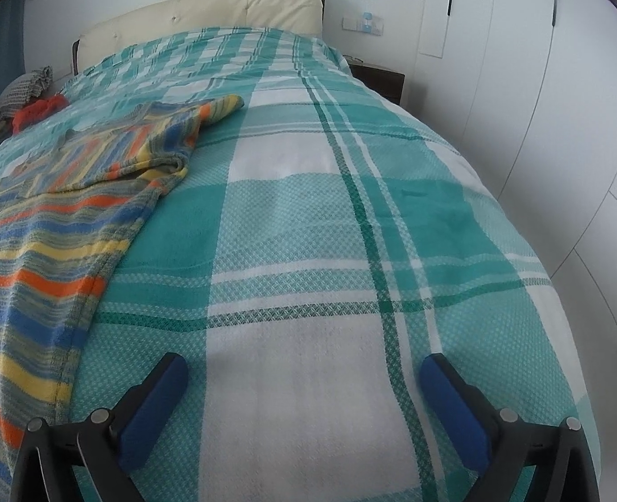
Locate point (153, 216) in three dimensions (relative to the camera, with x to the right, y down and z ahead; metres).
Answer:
(-0.091, -0.022, 0.142)

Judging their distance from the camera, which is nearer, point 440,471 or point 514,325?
point 440,471

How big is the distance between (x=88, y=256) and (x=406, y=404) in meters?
0.163

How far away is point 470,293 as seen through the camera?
0.109 meters

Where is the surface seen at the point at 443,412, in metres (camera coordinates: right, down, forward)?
(0.044, 0.051, 0.069)

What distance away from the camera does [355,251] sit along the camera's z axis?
123 mm

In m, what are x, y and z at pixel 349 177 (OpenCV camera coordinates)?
(0.026, -0.047, 0.169)

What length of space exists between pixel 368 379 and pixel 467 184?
0.173m

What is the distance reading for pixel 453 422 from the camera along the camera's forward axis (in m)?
0.063

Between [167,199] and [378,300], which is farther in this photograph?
[167,199]

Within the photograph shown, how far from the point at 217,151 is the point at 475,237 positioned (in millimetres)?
188

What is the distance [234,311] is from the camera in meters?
0.099

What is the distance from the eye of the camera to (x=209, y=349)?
9.0cm

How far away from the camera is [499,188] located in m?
0.839

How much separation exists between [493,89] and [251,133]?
1.108m

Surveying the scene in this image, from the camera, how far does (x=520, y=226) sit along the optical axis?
734 millimetres

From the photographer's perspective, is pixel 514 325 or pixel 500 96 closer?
pixel 514 325

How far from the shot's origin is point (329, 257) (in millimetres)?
119

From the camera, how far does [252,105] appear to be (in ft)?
0.904

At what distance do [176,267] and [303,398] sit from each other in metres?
0.079

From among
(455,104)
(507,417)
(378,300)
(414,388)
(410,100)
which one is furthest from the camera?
(410,100)

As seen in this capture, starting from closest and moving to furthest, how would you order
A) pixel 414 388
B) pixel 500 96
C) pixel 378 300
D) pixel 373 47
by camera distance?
pixel 414 388 → pixel 378 300 → pixel 500 96 → pixel 373 47

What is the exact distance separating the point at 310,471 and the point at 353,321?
0.055m
